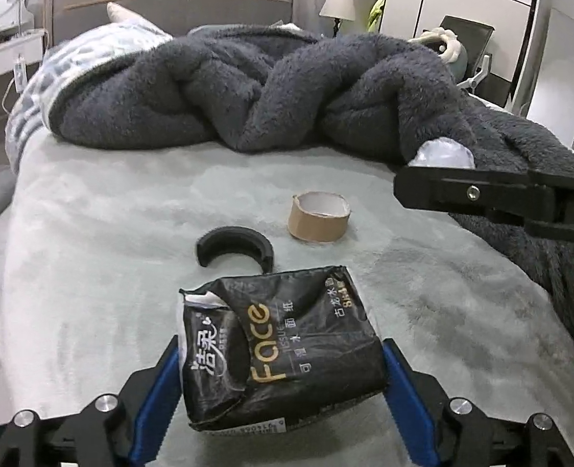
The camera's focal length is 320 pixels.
Relative to the camera, is the dark fleece blanket seen at (285, 90) farther off than the cardboard tape core seen at (318, 216)? (yes/no)
=> Yes
The black tissue pack seen at (280, 351) vs the grey bed cover seen at (91, 238): is the first one farther from the camera? (yes/no)
=> No
Estimate how far from the lens the surface at (340, 255) is. Use a full sentence.
=> The surface at (340, 255) appears at a camera distance of 22.7 centimetres.
